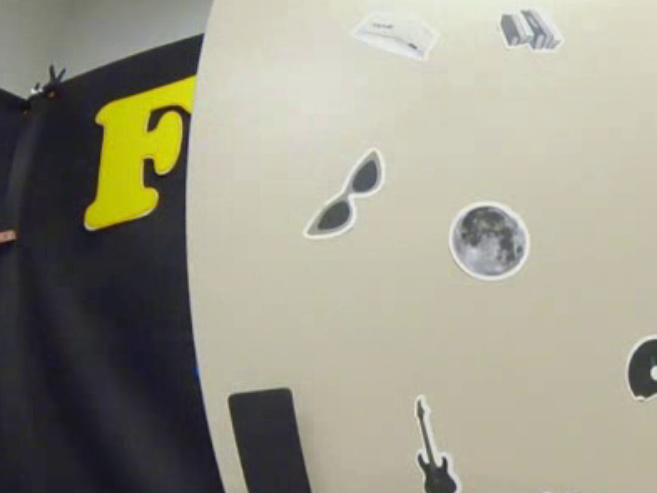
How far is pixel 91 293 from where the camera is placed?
0.980 meters

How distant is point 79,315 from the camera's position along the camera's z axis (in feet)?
3.201

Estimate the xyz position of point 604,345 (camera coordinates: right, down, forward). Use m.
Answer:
(0.152, 0.061, 0.272)

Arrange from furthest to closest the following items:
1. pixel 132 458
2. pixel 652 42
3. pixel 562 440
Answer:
pixel 132 458 > pixel 652 42 > pixel 562 440

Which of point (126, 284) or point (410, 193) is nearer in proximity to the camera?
point (410, 193)

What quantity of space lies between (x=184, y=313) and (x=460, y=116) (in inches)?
28.18

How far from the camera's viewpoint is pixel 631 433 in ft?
0.848

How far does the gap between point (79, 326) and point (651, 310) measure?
0.973m

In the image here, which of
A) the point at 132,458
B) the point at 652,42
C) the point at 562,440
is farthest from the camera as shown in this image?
the point at 132,458

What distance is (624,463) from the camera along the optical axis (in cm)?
25.5

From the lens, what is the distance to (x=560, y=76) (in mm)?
312

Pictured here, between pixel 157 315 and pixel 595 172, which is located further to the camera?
pixel 157 315

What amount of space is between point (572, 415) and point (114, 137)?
1041 millimetres

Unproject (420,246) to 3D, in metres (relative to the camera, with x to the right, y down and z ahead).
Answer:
(0.049, 0.000, 0.292)

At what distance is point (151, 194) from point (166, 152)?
8.9cm

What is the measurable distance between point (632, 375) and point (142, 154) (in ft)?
3.161

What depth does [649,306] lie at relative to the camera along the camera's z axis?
274 mm

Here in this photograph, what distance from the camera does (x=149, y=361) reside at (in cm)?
91.8

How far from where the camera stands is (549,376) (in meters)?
0.272

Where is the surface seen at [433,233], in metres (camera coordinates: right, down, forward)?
(0.056, -0.008, 0.294)

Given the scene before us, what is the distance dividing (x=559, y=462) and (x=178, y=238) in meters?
0.806

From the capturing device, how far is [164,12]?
1.173 metres
